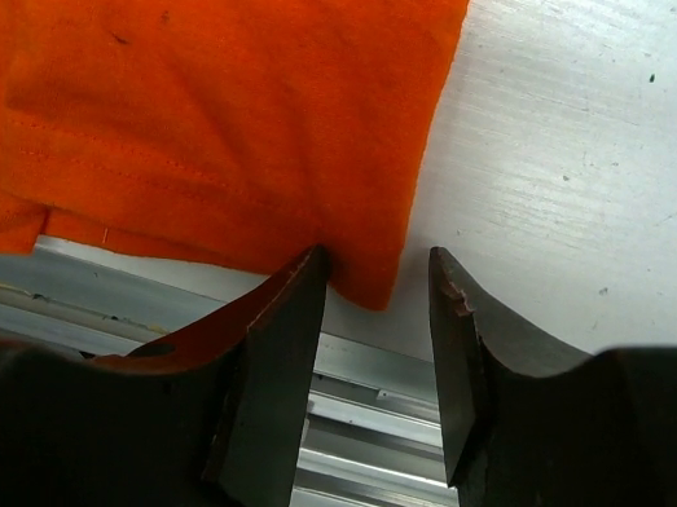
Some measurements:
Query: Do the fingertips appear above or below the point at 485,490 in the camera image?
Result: above
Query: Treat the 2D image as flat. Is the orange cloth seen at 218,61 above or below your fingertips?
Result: above
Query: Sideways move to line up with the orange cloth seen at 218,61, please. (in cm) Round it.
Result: 4 cm left
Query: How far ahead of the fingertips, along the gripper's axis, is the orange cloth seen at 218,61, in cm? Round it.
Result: 3 cm
